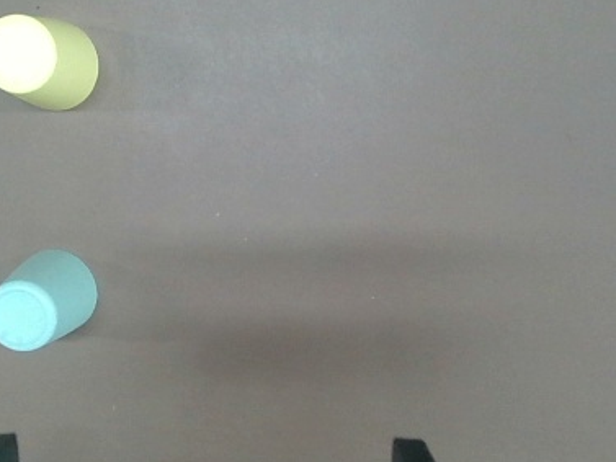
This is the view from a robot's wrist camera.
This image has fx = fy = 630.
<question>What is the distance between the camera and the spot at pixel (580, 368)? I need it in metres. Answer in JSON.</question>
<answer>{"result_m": 0.583}</answer>
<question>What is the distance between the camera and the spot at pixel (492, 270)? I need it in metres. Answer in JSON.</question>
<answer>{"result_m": 0.566}</answer>
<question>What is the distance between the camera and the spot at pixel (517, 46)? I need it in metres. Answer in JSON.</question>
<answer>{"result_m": 0.539}</answer>
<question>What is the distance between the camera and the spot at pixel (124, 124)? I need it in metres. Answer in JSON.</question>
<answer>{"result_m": 0.531}</answer>
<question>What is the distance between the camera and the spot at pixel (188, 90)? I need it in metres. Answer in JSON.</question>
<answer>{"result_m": 0.530}</answer>
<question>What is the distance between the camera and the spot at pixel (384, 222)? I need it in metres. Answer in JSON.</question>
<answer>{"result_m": 0.555}</answer>
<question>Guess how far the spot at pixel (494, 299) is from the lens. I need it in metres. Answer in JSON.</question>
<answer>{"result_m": 0.570}</answer>
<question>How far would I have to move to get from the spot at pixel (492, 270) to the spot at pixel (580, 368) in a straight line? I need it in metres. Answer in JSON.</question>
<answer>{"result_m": 0.121}</answer>
